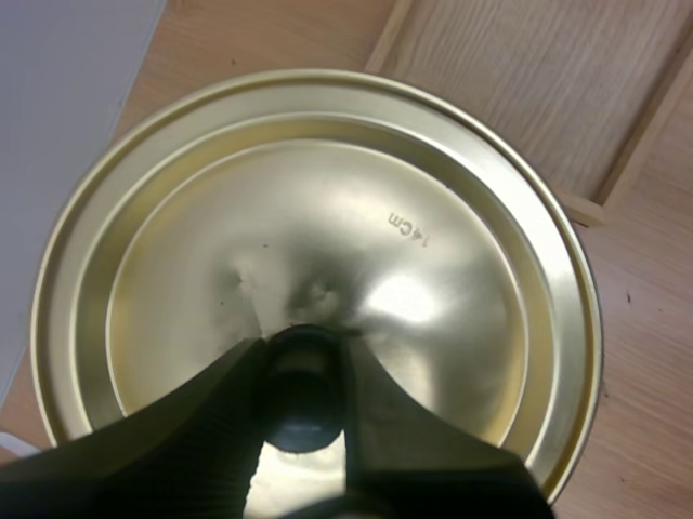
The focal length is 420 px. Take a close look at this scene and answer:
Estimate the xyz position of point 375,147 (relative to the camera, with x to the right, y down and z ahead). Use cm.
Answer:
(0.7, -3.4, 13.0)

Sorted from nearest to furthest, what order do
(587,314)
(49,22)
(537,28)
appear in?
(587,314) < (537,28) < (49,22)

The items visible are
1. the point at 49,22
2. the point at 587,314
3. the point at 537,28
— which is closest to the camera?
the point at 587,314

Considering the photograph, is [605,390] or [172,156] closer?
[172,156]

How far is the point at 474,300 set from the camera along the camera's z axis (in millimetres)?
136

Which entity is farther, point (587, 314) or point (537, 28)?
point (537, 28)

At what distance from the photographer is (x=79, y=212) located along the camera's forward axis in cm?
12.9

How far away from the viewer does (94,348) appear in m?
0.14

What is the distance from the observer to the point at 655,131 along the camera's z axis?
223 mm

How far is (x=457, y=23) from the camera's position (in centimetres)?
24.6

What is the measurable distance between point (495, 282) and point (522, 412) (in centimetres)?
4.4

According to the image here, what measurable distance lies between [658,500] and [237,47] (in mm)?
388

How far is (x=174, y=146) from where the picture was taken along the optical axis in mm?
127

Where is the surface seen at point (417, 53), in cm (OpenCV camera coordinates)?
(3.8, -12.2, 25.0)

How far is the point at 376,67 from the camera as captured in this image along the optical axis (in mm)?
238

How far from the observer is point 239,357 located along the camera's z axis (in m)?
0.11

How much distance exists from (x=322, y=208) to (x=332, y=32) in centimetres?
18.1

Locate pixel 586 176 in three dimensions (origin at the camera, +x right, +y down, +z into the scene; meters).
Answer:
(0.134, -0.047, 0.242)

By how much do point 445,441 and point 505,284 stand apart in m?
0.08

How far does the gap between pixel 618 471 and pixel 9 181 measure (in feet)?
1.48

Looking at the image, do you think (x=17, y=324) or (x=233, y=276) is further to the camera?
(x=17, y=324)

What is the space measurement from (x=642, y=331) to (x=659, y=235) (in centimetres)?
5.9

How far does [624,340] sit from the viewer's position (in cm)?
25.3
